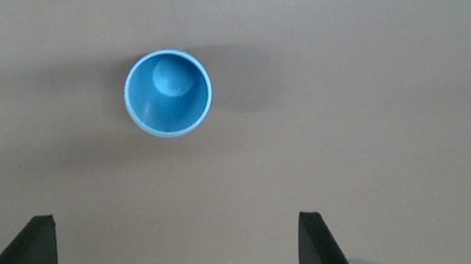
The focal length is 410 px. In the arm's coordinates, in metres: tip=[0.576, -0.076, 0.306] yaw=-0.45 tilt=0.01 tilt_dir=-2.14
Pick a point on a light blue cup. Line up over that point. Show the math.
Light blue cup: pixel (167, 88)
Going straight down, the gripper lands at: (192, 95)
Offset right in the picture: about -0.029 m
Offset up in the picture: about 0.004 m
Picture right, in the arm's axes = (cos(yaw), sin(yaw)) = (cos(-0.45), sin(-0.45)) = (0.900, -0.435)
Picture up, in the arm's axes = (-sin(yaw), cos(yaw)) = (0.435, 0.900)
Move = offset right * picture right + offset up * picture up = -0.029 * (0.900, -0.435) + 0.004 * (0.435, 0.900) = (-0.024, 0.016) m
Target = tip + move = (0.576, -0.076) + (-0.024, 0.016) = (0.552, -0.060) m
Length of the move = sqrt((-0.024)^2 + 0.016^2) = 0.029 m
Lined up before the move (within 0.02 m)? 0.029 >= 0.02, so no
